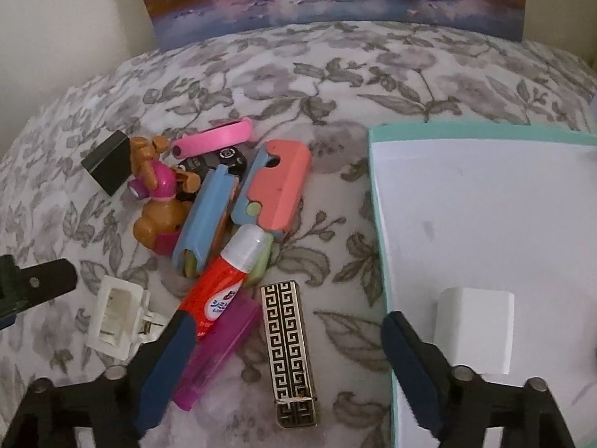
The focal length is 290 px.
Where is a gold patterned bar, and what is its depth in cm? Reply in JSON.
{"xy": [294, 395], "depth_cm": 12.8}
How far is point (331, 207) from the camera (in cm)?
18.9
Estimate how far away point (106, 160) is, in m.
0.22
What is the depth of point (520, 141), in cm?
16.1
